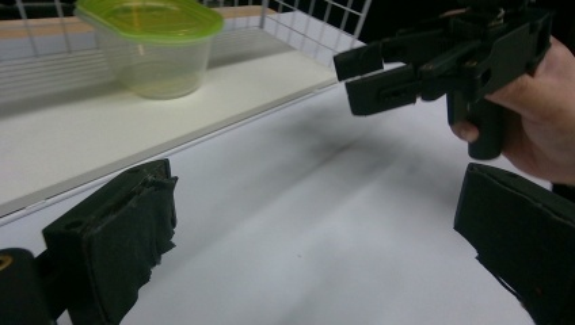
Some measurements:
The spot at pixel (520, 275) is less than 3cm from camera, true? No
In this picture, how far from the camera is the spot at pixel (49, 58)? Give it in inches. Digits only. 10.4
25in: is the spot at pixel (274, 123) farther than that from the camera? No
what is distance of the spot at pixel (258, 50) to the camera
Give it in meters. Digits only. 0.381
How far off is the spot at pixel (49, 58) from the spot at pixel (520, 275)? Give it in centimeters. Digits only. 35.4
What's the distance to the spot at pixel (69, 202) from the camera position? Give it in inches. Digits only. 7.3
